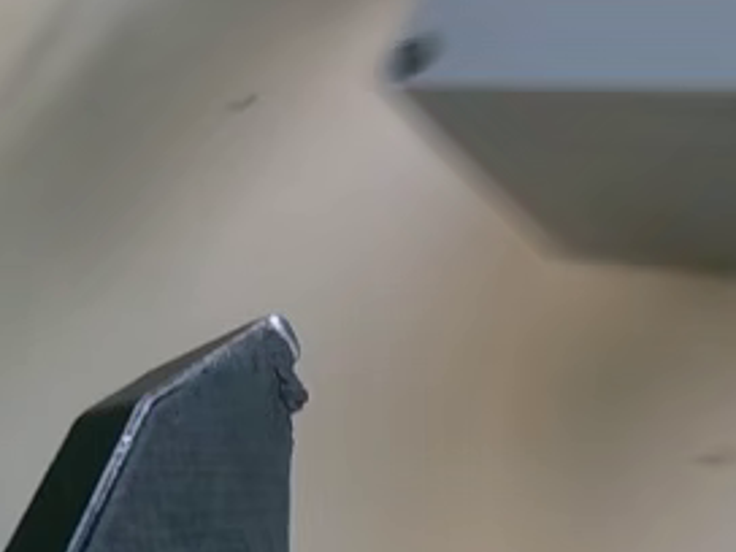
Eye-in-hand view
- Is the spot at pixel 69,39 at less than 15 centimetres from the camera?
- no
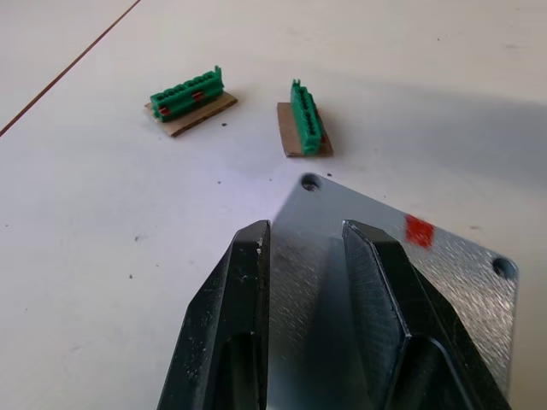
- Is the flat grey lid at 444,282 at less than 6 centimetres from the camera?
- no
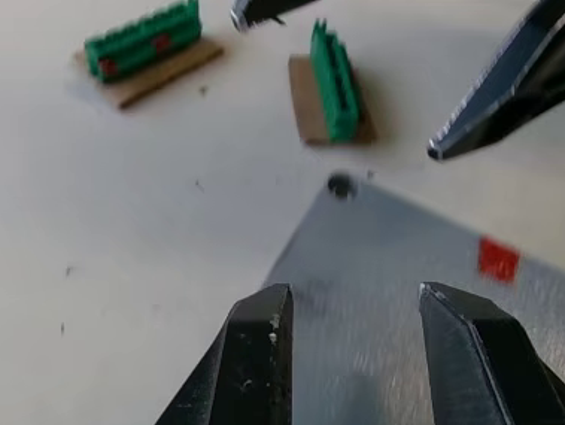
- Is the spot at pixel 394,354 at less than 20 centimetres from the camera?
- yes
